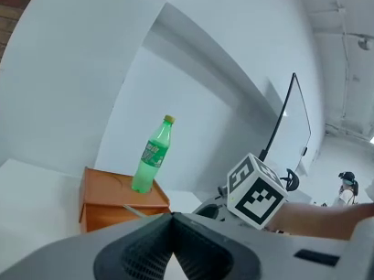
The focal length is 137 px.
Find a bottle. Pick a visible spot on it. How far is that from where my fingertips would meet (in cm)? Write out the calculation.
Where the fingertips would meet: at (178, 210), depth ≈ 11.0 cm
Bottle: at (154, 155), depth ≈ 37.4 cm
Forward = object depth − fingertip depth = 37.4 − 11.0 = 26.4 cm
Right of the fingertips ≈ -4.8 cm
Down from the fingertips ≈ -3.2 cm
Distance = √(forward² + right² + down²) = √(26.4² + (-4.8)² + (-3.2)²) = 27.0 cm
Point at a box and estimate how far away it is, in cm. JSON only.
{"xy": [114, 199], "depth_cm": 32.2}
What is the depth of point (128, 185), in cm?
40.8
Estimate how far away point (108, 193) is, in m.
0.328
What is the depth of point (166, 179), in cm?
86.6
